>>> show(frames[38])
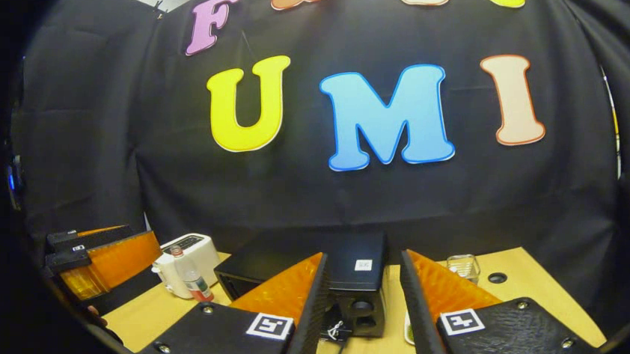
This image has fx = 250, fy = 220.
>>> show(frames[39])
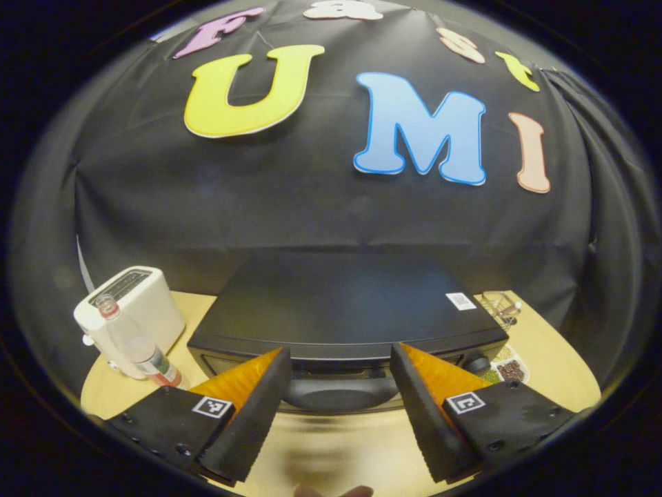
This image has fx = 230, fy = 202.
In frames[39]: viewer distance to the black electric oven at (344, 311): 8.9 in
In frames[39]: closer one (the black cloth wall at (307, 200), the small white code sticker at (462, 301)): The small white code sticker
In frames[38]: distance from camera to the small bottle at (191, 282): 19.2 in
